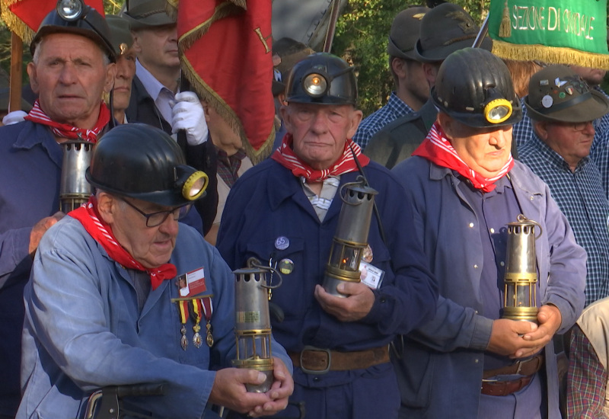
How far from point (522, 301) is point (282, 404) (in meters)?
2.59

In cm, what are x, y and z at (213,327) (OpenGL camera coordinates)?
(-37, -48, -804)

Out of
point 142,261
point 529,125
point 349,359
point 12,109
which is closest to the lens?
point 142,261

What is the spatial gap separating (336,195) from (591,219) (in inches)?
130

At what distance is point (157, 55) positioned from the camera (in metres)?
13.9

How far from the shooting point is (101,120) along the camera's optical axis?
9.99 m

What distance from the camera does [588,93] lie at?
12.9 m

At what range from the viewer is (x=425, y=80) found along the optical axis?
1403 cm

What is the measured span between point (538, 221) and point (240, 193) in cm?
170

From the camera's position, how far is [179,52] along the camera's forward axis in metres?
10.6

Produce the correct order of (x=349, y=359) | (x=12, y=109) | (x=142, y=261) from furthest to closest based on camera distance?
1. (x=12, y=109)
2. (x=349, y=359)
3. (x=142, y=261)

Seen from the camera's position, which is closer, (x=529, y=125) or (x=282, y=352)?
(x=282, y=352)

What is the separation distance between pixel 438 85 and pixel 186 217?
1.77 metres

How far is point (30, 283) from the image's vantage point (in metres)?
7.48

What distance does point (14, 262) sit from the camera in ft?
28.1

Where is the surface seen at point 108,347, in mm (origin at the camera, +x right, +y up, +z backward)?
(-690, -486, -7043)

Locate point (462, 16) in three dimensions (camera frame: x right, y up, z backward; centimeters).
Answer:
(108, 132, -1365)

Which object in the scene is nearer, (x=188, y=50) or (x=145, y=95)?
(x=188, y=50)

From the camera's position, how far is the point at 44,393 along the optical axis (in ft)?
24.2

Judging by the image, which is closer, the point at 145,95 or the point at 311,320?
the point at 311,320

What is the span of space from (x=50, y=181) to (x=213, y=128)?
3.30 m

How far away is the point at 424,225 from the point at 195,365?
2641 mm

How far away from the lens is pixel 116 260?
297 inches
